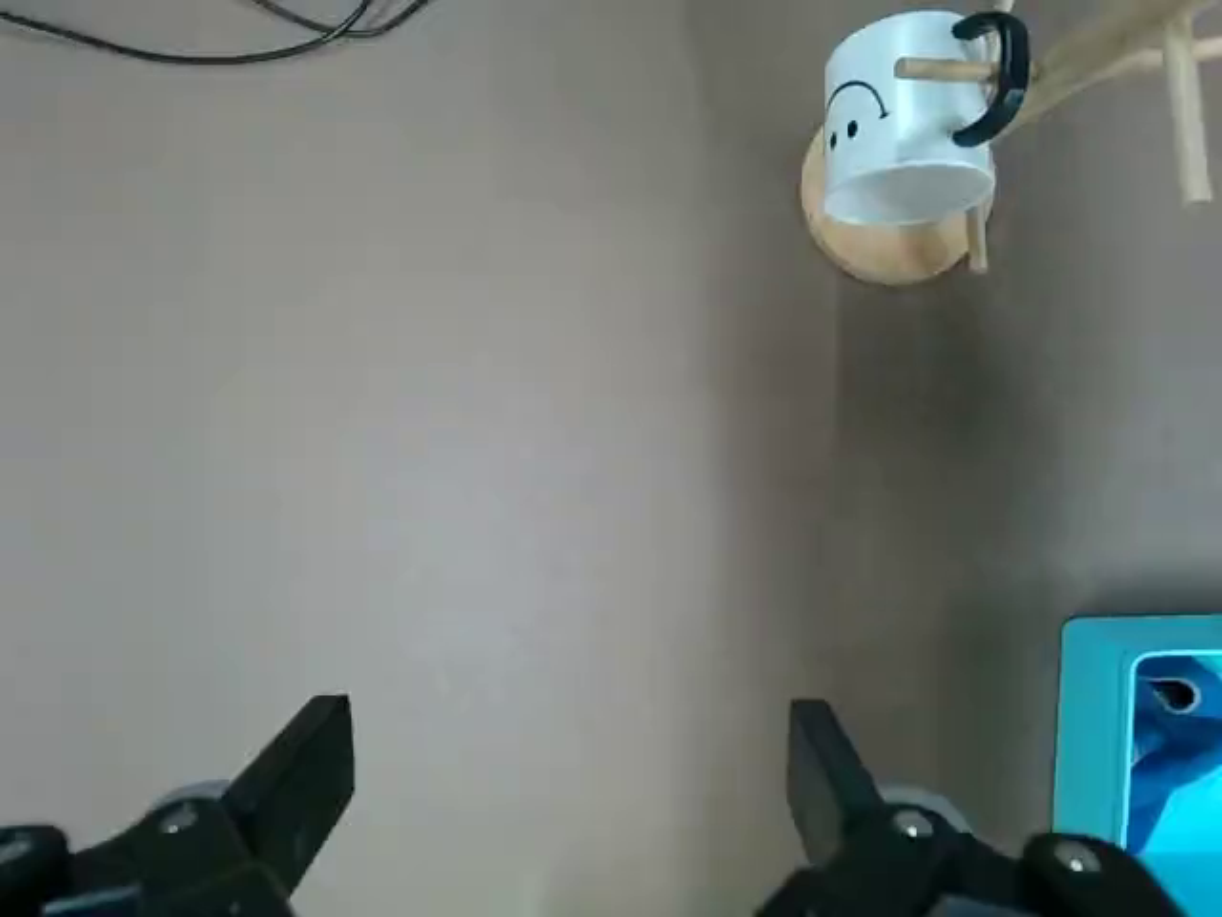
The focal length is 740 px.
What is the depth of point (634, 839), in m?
0.658
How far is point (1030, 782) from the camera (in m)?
0.651
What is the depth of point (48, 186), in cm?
59.3
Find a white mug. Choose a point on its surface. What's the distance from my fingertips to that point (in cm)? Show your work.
Where the fingertips would meet: pixel (575, 709), depth ≈ 15.6 cm
White mug: pixel (905, 142), depth ≈ 38.0 cm
Forward = object depth - fingertip depth = 38.0 - 15.6 = 22.4 cm
Right of the fingertips ≈ 15.9 cm
Down from the fingertips ≈ -22.0 cm
Distance = sqrt(forward^2 + right^2 + down^2) = sqrt(22.4^2 + 15.9^2 + (-22.0)^2) = 35.2 cm
